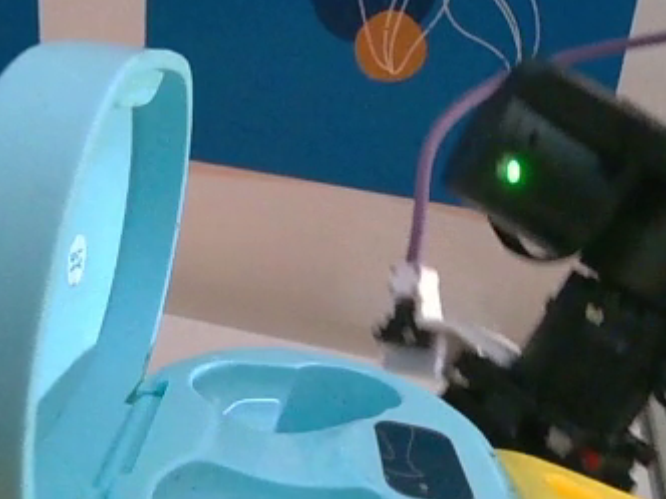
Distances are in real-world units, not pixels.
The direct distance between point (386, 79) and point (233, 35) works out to 5.6 in.
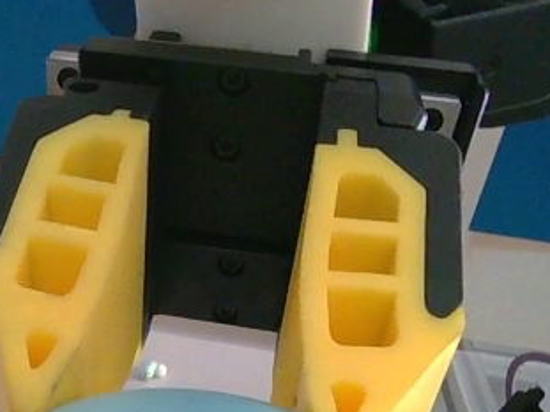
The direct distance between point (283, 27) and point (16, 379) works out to 3.9 in.
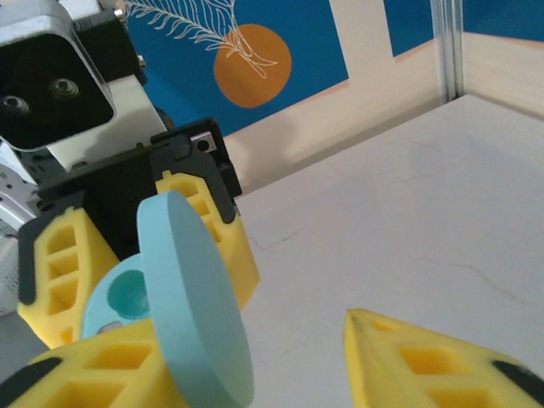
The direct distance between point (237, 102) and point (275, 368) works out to 20.6 in.
